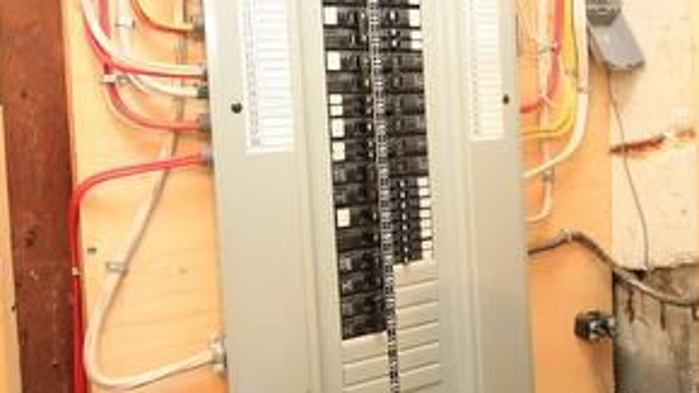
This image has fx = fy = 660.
Between the black wire at 615,268 and the panel label sticker at 266,47, the one closer to the camera is the panel label sticker.
